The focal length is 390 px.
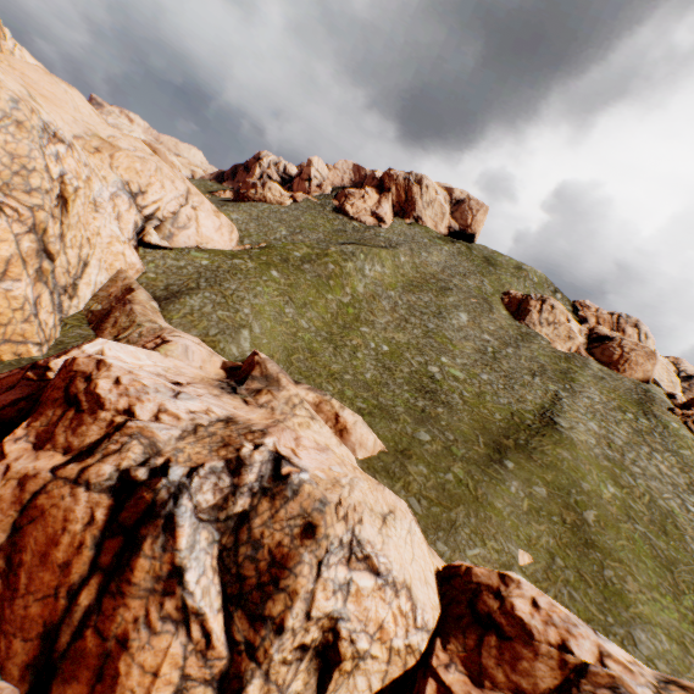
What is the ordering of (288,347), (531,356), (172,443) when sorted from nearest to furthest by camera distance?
(172,443), (288,347), (531,356)

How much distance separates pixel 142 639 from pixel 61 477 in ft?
18.8

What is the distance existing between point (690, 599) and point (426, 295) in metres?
43.8

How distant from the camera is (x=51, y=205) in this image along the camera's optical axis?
23196mm

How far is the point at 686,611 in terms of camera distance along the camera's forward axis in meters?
21.0

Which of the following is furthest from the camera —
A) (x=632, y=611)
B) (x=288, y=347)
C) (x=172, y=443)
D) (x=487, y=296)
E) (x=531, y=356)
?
(x=487, y=296)

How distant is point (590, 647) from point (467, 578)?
4053 millimetres

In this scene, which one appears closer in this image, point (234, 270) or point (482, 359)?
point (234, 270)

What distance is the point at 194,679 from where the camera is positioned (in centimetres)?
1020

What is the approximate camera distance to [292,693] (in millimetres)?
10808

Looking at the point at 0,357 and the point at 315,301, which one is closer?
the point at 0,357

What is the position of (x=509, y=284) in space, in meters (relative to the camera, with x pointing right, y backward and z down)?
(32.26, -77.28, -12.35)

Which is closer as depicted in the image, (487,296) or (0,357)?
(0,357)

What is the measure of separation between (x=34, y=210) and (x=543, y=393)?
45.9 metres

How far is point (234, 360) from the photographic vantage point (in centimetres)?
2990

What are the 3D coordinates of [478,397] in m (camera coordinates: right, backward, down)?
(13.16, -38.64, 4.97)

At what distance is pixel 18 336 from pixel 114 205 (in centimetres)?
1572

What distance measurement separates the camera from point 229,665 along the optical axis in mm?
10301

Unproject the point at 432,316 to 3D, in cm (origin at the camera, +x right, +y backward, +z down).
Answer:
(1169, -5313, -416)

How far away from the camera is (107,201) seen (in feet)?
107

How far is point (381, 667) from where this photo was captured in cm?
1185

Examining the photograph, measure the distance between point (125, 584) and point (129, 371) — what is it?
308 inches

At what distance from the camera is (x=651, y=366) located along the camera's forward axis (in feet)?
185
